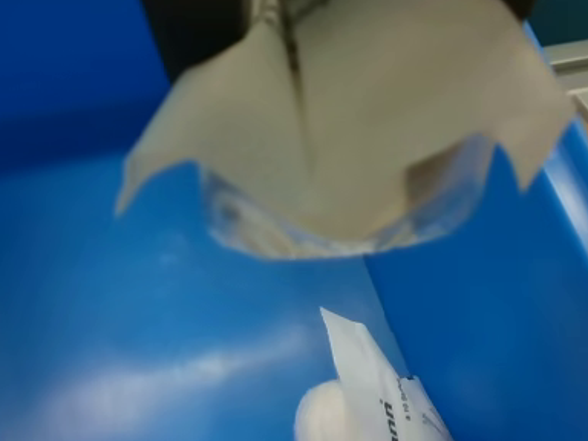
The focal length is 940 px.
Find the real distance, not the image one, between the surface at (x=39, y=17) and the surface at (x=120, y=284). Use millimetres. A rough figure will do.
Straight line: 90mm.
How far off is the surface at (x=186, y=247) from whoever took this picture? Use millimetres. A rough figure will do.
Somewhere near 328mm.
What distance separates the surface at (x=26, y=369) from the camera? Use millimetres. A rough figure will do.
295mm or so.
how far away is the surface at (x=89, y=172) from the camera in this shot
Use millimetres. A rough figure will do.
Roughly 336mm from the viewpoint.
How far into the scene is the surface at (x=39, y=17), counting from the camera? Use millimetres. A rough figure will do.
Roughly 283mm.
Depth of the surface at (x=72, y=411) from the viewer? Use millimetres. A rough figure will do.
That's 290mm.
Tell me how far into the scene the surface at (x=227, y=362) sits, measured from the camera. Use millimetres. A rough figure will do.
307mm.
